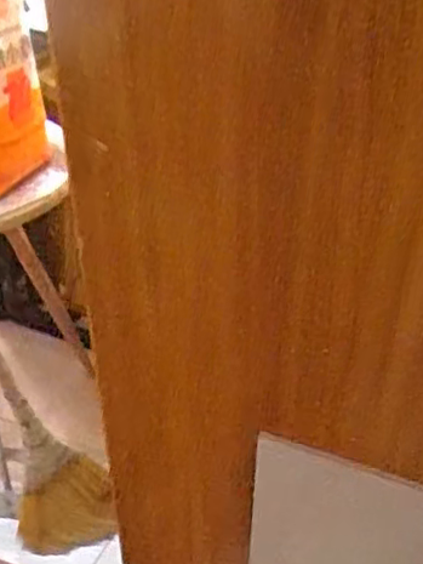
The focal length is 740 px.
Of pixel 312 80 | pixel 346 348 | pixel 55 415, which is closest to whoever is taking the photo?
pixel 312 80

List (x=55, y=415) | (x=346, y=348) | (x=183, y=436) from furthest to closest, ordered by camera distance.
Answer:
(x=55, y=415) > (x=183, y=436) > (x=346, y=348)

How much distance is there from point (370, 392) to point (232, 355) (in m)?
0.19

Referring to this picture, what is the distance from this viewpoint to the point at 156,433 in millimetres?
1124

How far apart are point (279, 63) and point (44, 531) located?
1244 millimetres

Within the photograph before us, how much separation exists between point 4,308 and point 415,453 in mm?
1439

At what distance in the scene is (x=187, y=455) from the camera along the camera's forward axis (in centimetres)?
112.5

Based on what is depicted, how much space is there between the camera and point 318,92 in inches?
22.14

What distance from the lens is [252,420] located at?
1.03m

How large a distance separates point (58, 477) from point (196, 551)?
0.45m

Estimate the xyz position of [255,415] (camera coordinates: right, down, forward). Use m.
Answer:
(0.062, 0.189, 1.027)

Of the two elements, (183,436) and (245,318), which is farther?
(183,436)

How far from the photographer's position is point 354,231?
0.73 meters

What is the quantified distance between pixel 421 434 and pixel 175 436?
371mm

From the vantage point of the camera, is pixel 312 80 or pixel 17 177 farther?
pixel 17 177

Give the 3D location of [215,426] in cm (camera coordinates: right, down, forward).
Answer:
(0.5, 21.2, 106.4)

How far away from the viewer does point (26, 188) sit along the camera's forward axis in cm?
134.3

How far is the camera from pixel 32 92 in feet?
4.26

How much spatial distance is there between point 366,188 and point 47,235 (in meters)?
0.93

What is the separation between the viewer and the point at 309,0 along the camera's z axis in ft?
1.37

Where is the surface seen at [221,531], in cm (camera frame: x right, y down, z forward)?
(1.5, 40.8, 116.7)

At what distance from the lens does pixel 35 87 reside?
4.324 ft
